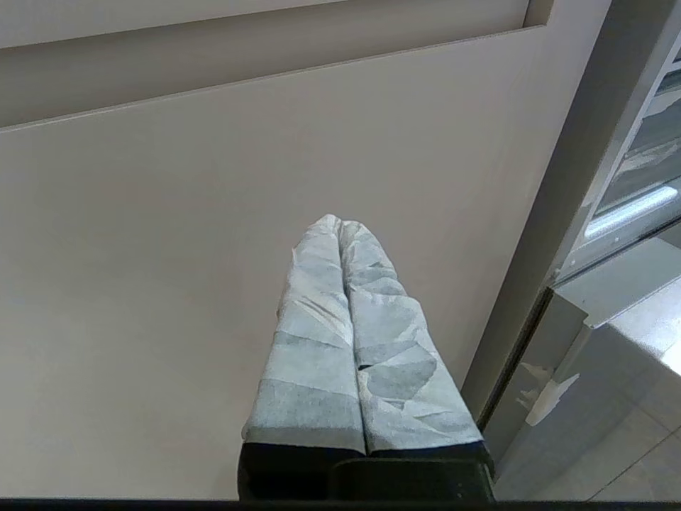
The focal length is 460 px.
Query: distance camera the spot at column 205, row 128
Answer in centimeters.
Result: 25.5 centimeters
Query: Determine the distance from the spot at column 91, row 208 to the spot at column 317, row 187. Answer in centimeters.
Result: 14.9 centimeters
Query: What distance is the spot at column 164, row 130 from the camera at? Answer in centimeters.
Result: 24.1 centimeters
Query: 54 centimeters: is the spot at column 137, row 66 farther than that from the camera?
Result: No
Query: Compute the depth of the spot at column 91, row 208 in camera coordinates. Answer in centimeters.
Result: 23.9 centimeters
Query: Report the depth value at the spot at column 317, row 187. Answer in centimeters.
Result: 32.9 centimeters
